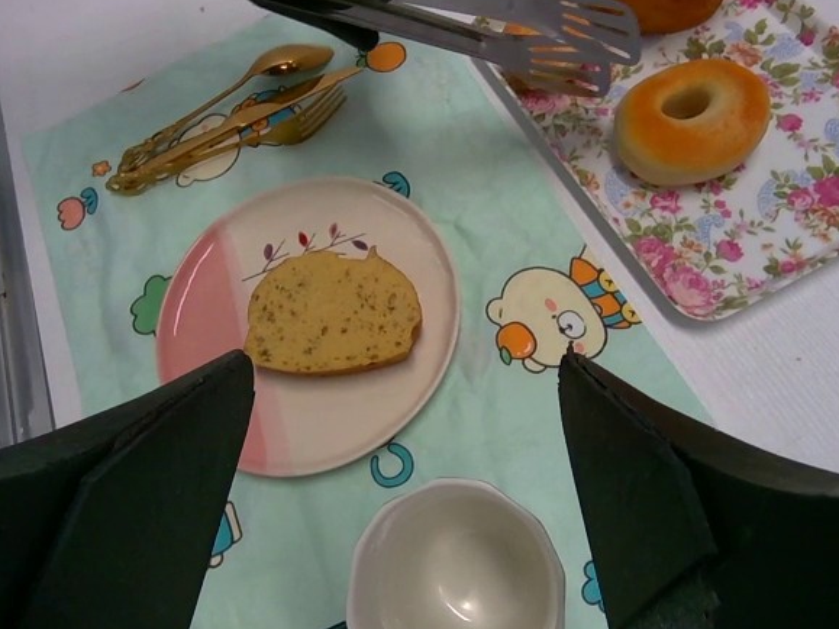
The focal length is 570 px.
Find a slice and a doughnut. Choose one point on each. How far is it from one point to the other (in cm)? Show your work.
Slice: at (331, 315), depth ≈ 35.2 cm
Doughnut: at (691, 121), depth ≈ 35.1 cm
Difference across the image ≈ 25.5 cm
Depth difference = 35.2 - 35.1 = 0.1 cm
Total distance = sqrt(difference across the image^2 + depth difference^2) = sqrt(25.5^2 + 0.1^2) = 25.5 cm
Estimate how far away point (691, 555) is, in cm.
7.7
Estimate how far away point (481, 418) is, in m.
0.342
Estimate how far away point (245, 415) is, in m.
0.143
